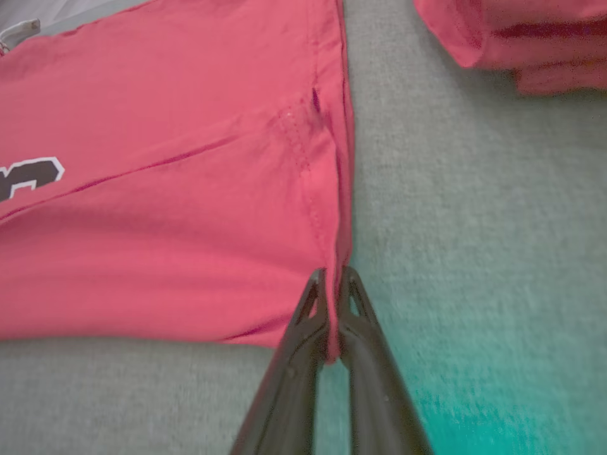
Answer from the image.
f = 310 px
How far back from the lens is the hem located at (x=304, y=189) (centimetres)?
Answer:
~11.8 centimetres.
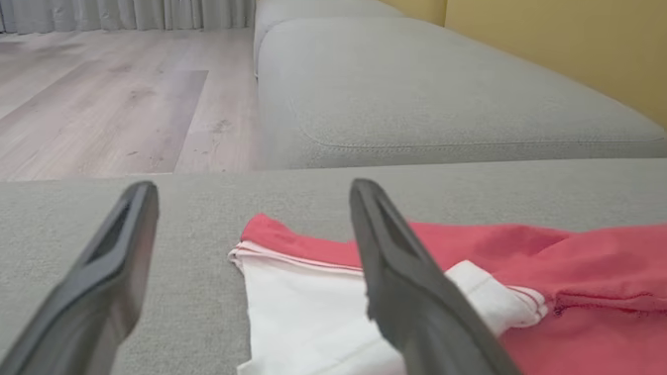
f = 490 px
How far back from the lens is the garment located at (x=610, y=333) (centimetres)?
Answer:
~26.1 centimetres.
